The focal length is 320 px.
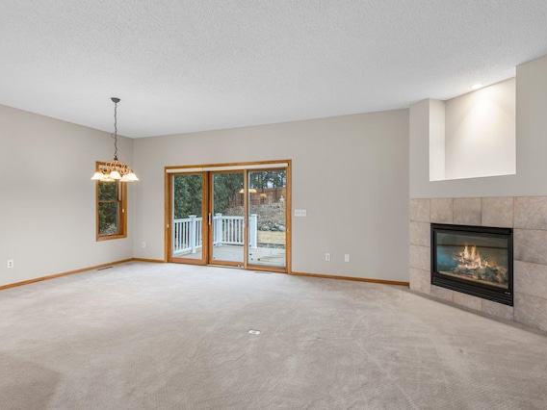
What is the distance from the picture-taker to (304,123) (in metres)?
5.74

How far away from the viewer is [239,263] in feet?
20.9

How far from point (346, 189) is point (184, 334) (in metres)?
3.51

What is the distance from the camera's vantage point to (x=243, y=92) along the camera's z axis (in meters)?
4.28

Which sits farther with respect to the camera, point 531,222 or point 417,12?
point 531,222

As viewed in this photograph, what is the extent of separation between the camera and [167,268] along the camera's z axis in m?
6.24

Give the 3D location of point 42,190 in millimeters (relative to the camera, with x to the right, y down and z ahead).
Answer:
(-3857, -249, 5218)

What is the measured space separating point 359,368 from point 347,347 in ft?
1.14

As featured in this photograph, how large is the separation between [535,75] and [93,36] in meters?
4.35

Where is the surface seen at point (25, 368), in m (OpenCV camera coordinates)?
(-1.92, 1.27, 2.42)

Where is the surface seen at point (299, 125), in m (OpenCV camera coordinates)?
(0.45, -1.42, 5.77)

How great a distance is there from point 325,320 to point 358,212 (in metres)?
2.33

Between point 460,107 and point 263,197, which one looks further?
point 263,197

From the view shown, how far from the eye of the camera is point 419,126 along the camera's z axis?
189 inches

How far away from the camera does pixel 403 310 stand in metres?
3.90

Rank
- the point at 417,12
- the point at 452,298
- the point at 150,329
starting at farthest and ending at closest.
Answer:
the point at 452,298 → the point at 150,329 → the point at 417,12

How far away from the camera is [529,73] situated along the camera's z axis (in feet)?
11.6

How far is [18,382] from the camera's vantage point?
2224 millimetres

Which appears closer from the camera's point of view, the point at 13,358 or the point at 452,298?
the point at 13,358

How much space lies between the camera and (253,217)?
6.25 m

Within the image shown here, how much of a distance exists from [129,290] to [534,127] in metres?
5.38

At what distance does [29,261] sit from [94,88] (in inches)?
122

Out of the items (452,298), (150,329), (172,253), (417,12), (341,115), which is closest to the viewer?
(417,12)
